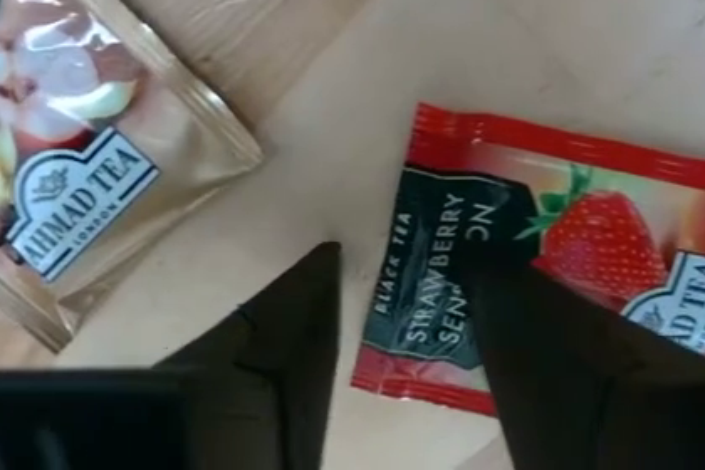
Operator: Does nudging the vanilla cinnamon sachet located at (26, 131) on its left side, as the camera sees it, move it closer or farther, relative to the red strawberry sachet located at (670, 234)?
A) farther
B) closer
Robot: B
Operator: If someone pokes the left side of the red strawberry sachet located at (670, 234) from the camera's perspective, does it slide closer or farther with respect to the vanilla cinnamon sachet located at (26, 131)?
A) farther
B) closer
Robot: A
